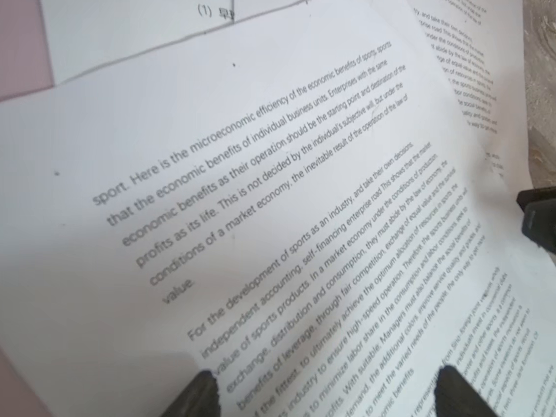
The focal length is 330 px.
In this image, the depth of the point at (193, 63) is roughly 12 centimeters.
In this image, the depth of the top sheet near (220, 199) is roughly 11 centimeters.
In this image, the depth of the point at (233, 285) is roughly 11 centimeters.
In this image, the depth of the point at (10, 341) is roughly 9 centimeters.
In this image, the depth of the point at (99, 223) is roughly 10 centimeters.
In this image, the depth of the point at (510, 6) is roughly 24 centimeters.
